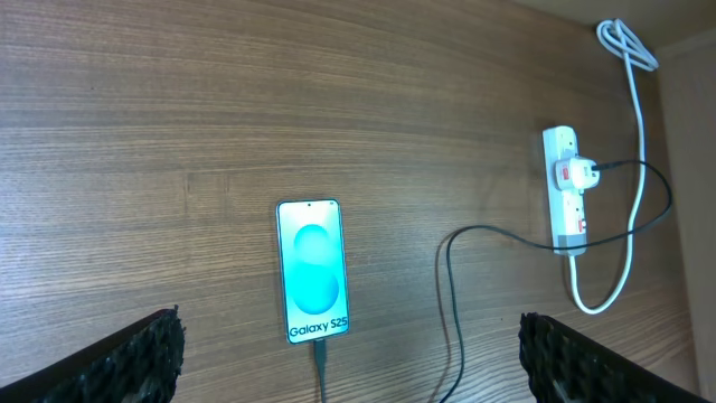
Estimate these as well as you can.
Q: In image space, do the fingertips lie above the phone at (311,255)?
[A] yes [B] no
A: [B]
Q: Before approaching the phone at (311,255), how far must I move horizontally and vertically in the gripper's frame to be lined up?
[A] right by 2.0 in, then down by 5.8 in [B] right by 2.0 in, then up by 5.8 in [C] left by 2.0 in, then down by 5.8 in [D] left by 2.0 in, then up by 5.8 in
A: [C]
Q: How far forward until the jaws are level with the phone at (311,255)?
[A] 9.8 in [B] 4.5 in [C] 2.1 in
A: [A]
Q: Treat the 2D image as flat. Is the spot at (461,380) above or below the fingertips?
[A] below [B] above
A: [A]
